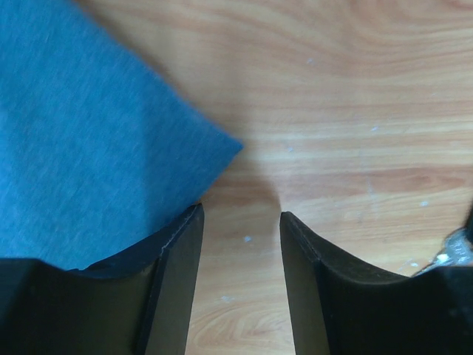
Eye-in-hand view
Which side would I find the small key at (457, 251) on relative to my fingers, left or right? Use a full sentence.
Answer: To line up with the small key at (457, 251), the gripper must shift right.
